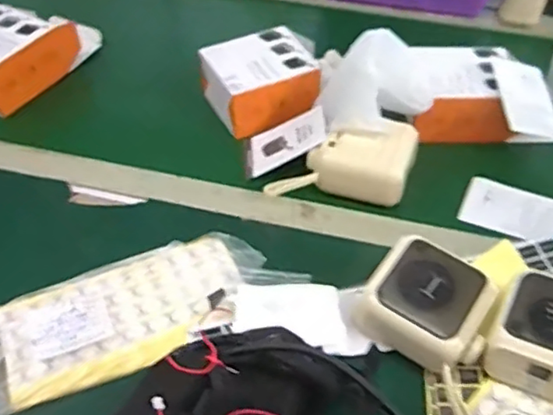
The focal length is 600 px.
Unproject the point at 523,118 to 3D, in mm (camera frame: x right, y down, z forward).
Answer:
(258, -92, 631)

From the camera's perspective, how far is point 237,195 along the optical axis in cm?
63.3

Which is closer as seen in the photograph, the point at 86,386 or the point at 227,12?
the point at 86,386

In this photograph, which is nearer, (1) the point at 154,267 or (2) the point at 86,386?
(2) the point at 86,386

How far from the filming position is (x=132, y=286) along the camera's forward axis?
0.552 meters

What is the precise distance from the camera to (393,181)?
59.8 centimetres

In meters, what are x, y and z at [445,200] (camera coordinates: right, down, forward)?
(0.181, -0.007, 0.639)

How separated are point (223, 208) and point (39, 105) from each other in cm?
59.6

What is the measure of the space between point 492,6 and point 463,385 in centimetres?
58.8

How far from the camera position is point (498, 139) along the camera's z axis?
69.4cm

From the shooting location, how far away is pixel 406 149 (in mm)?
629

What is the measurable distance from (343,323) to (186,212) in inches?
8.31

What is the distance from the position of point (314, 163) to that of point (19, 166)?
328 millimetres

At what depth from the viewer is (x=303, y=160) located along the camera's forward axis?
0.644 metres

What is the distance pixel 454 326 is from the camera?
0.453 metres

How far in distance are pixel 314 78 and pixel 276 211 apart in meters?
0.180

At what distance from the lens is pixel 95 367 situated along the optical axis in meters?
0.497

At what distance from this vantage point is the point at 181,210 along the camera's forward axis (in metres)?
0.622

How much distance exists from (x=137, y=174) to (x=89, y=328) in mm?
201

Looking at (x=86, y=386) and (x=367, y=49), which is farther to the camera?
(x=367, y=49)

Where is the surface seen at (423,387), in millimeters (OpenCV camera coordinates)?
(121, 148, 480)

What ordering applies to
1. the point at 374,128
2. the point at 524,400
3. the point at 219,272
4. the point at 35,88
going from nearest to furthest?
the point at 524,400, the point at 219,272, the point at 374,128, the point at 35,88

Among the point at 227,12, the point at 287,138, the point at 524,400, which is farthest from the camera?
the point at 227,12
